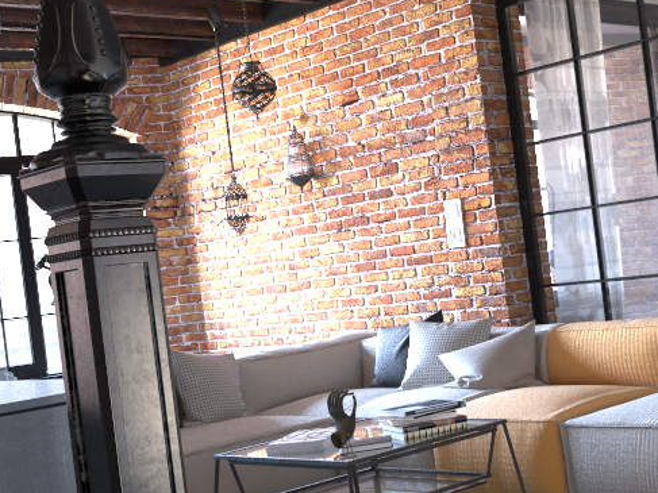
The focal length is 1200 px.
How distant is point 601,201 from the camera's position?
5.88m

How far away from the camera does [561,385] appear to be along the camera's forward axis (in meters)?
5.11

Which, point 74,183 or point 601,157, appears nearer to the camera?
point 74,183

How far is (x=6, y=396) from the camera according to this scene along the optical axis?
2602 millimetres

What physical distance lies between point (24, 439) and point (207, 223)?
5.83 m

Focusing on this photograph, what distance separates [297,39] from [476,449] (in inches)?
132

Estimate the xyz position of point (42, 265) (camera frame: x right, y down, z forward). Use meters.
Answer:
(-1.64, 0.11, 7.19)

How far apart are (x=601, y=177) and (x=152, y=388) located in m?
4.05

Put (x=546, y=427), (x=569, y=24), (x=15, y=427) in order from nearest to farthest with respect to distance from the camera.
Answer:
(x=15, y=427) < (x=546, y=427) < (x=569, y=24)

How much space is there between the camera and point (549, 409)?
4.64 meters

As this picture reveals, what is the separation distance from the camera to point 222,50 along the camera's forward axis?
26.0ft

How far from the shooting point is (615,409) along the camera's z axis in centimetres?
445

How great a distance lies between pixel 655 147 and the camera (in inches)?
220

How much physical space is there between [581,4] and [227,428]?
8.80ft

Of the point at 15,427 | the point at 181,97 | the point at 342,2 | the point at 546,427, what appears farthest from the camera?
the point at 181,97

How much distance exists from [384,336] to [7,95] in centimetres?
332

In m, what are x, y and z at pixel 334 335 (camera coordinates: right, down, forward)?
(0.04, 0.54, 7.27)

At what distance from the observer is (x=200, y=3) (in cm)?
720

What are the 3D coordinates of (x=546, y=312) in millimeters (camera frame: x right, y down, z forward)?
(1140, 348, 6215)

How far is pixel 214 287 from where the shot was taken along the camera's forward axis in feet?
26.9

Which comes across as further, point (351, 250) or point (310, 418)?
point (351, 250)

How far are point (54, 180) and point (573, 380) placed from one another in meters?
3.63

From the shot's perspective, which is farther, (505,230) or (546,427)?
(505,230)
